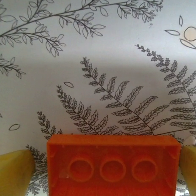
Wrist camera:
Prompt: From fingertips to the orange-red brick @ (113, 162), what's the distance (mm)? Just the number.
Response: 11

